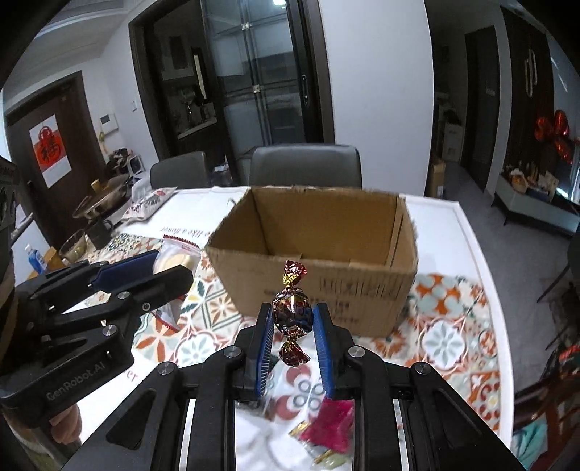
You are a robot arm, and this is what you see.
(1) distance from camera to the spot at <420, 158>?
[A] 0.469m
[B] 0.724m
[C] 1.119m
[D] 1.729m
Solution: [C] 1.119m
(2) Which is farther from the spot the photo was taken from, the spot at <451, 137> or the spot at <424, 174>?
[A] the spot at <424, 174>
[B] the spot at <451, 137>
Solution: [B] the spot at <451, 137>
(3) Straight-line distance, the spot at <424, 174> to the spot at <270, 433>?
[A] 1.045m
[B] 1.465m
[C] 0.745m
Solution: [B] 1.465m
